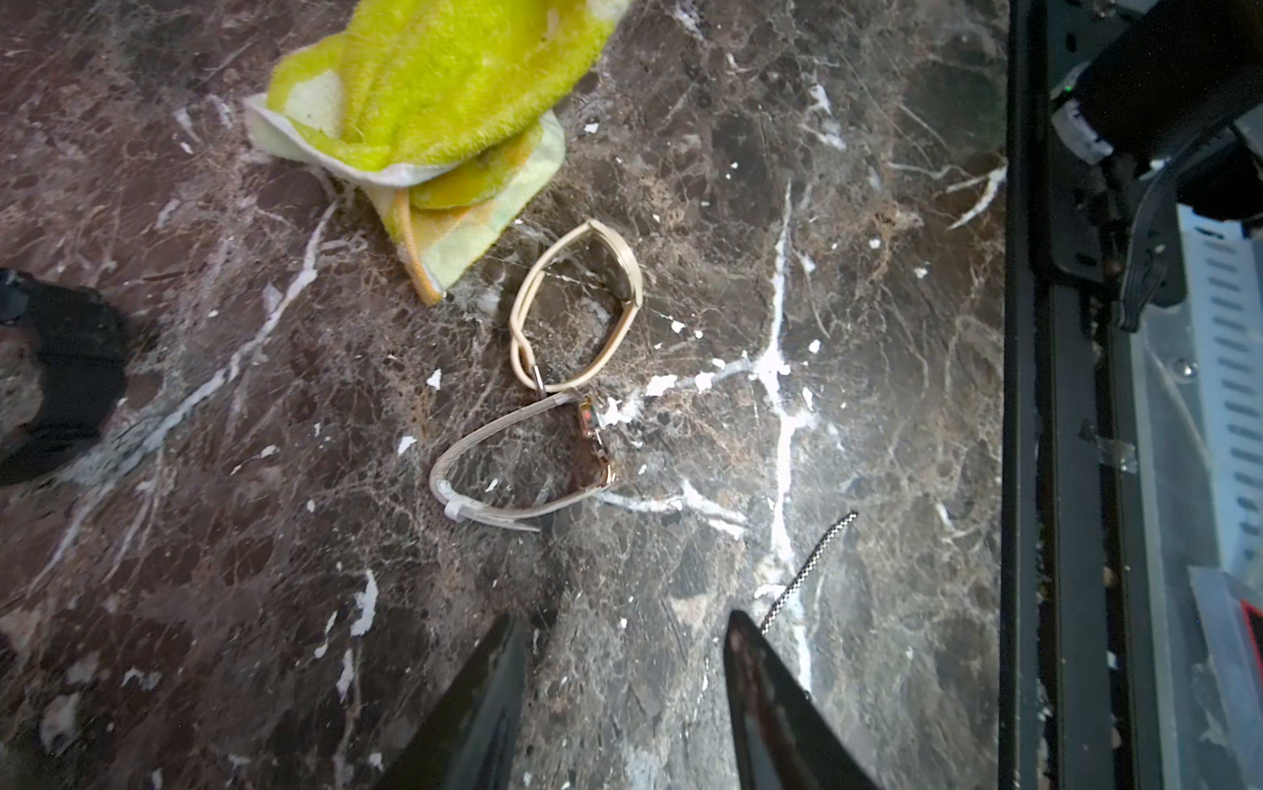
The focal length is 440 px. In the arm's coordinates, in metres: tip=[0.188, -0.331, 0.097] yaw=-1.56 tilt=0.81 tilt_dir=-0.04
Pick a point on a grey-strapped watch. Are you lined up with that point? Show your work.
Grey-strapped watch: at (593, 437)
Going straight down, the gripper lands at: (610, 594)
Error right in the image ≈ -0.008 m
Error up in the image ≈ 0.058 m
Image right, in the arm's axes = (cos(yaw), sin(yaw)) = (cos(-1.56), sin(-1.56)) = (0.011, -1.000)
Image up, in the arm's axes = (-sin(yaw), cos(yaw)) = (1.000, 0.011)
Move = error right × image right + error up × image up = -0.008 × (0.011, -1.000) + 0.058 × (1.000, 0.011) = (0.058, 0.009) m
Goal = tip + move = (0.188, -0.331) + (0.058, 0.009) = (0.246, -0.322) m
Length of the move = √(0.058² + 0.009²) = 0.059 m
Lined up (within 0.02 m)? 0.059 ≥ 0.02, so no
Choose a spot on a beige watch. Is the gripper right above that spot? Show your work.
Beige watch: at (629, 274)
Going straight down, the gripper lands at: (610, 594)
Error right in the image ≈ 0.005 m
Error up in the image ≈ 0.116 m
Image right, in the arm's axes = (cos(yaw), sin(yaw)) = (cos(-1.56), sin(-1.56)) = (0.011, -1.000)
Image up, in the arm's axes = (-sin(yaw), cos(yaw)) = (1.000, 0.011)
Move = error right × image right + error up × image up = 0.005 × (0.011, -1.000) + 0.116 × (1.000, 0.011) = (0.116, -0.004) m
Goal = tip + move = (0.188, -0.331) + (0.116, -0.004) = (0.304, -0.335) m
Length of the move = √(0.116² + (-0.004)²) = 0.116 m
Lined up (within 0.02 m)? 0.116 ≥ 0.02, so no
